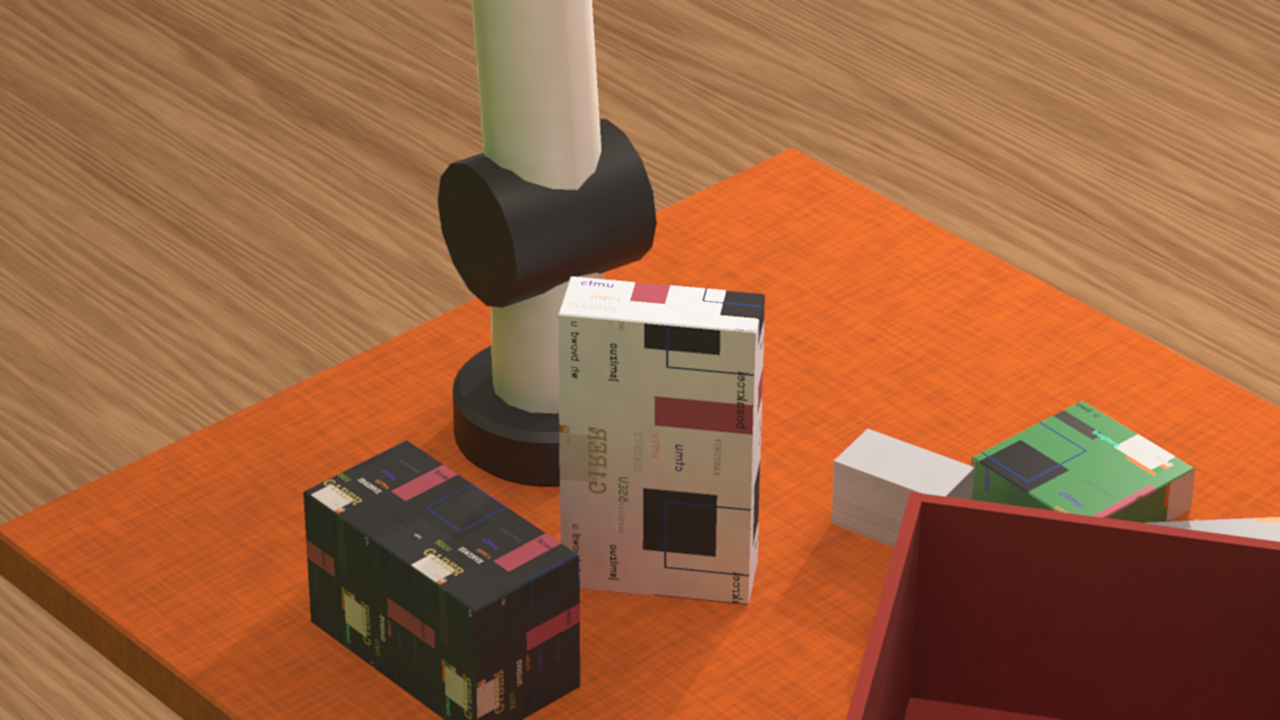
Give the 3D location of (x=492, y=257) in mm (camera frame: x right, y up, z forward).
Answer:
(-75, 52, 1811)

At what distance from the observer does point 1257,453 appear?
1.905 meters

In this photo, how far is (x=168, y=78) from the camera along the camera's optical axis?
4038 millimetres

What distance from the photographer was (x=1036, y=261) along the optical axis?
3.724 meters

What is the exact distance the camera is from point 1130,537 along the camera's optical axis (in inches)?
64.91

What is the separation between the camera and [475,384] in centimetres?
189.4

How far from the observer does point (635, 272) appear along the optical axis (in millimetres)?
2052

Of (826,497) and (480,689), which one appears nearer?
(480,689)

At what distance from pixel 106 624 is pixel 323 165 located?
6.968ft

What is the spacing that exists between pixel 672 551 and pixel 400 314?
1.876 meters

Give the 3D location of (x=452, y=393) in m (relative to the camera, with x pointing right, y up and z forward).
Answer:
(-0.099, -0.018, 1.897)

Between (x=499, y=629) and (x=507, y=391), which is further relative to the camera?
(x=507, y=391)

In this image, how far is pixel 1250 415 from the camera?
193.5 centimetres

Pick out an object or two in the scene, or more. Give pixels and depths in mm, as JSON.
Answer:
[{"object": "box", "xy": [1085, 470], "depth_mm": 1845}]

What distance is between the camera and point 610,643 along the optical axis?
1.768 meters

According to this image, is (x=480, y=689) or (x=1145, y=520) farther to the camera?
(x=1145, y=520)

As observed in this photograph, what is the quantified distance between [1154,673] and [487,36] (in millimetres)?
450

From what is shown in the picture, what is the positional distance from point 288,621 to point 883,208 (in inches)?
20.05
